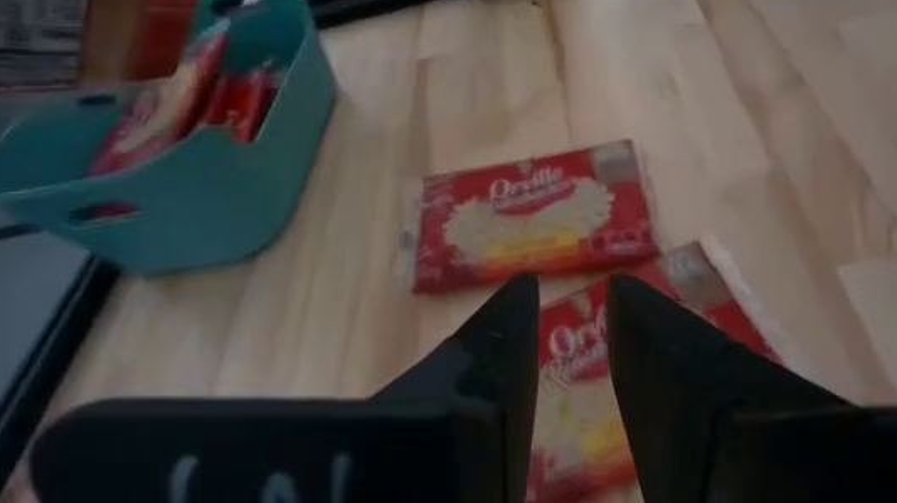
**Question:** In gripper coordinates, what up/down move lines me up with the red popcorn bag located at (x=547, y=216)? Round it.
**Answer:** 3in down.

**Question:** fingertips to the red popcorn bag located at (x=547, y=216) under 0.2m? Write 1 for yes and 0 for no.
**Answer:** 0

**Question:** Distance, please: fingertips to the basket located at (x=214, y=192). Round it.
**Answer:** 14in.

